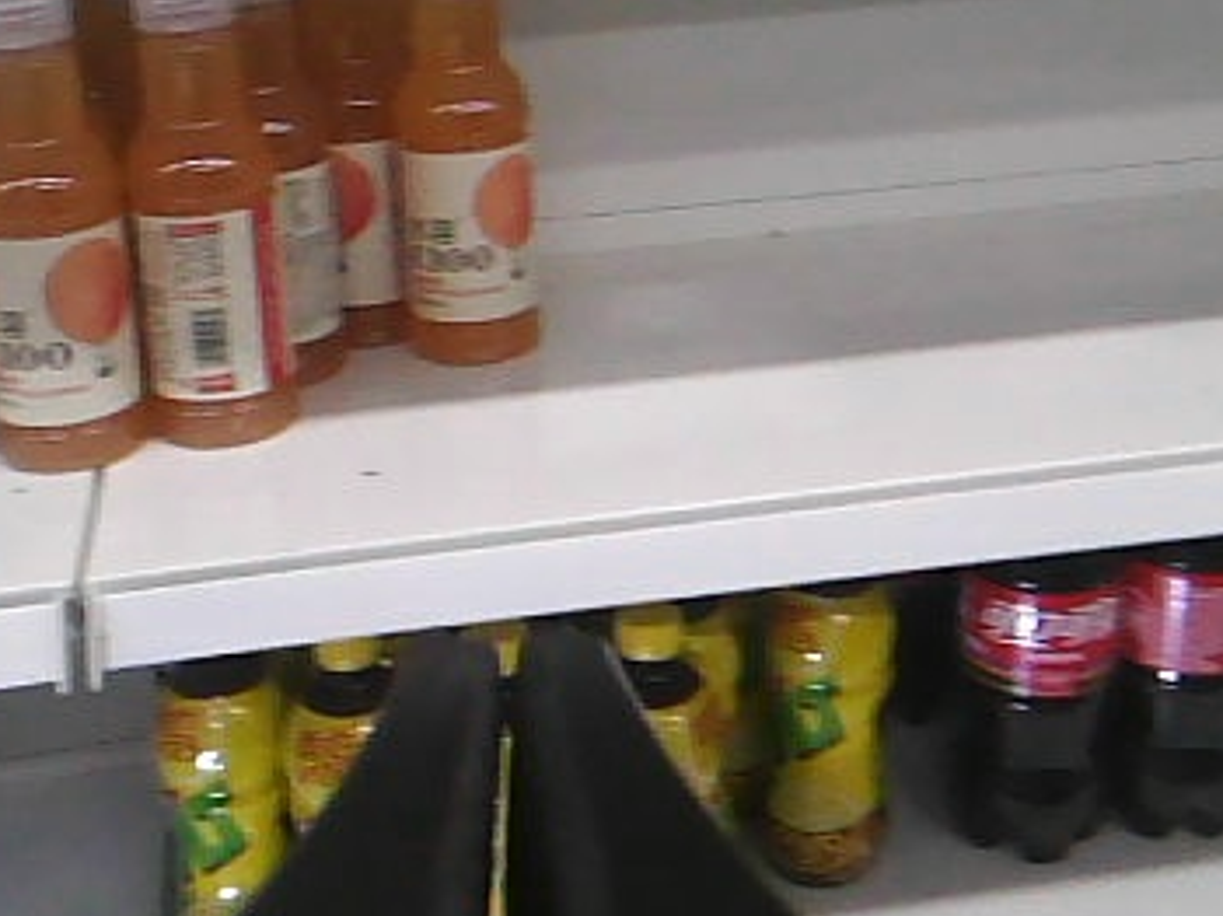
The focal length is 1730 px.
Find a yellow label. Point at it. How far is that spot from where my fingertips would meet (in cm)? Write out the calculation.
Where the fingertips would meet: at (504, 763), depth ≈ 12.0 cm
Yellow label: at (833, 638), depth ≈ 84.7 cm
Forward = object depth - fingertip depth = 84.7 - 12.0 = 72.7 cm
Right of the fingertips ≈ 16.1 cm
Down from the fingertips ≈ 12.0 cm
Straight-line distance = √(forward² + right² + down²) = √(72.7² + 16.1² + 12.0²) = 75.4 cm
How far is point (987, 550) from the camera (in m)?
0.679
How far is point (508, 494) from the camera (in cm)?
68.7
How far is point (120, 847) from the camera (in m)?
0.968
